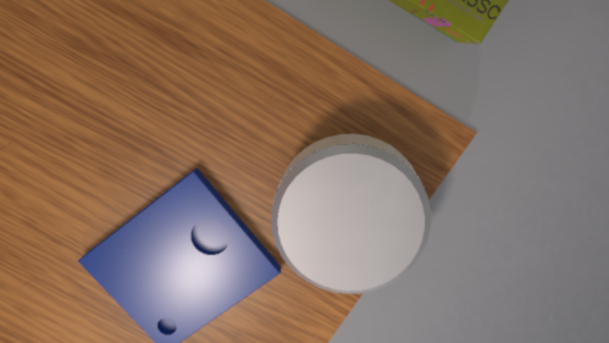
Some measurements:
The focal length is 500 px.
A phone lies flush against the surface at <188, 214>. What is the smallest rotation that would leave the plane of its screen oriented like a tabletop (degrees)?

0°

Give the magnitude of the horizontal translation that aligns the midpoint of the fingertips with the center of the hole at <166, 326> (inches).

5 in

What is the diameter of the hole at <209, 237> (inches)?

1 in

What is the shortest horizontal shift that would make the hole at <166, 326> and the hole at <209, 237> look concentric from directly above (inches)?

3 in

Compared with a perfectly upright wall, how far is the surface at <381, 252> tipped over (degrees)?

90°

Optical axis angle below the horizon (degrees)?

74°

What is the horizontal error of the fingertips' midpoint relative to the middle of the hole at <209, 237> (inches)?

3 in

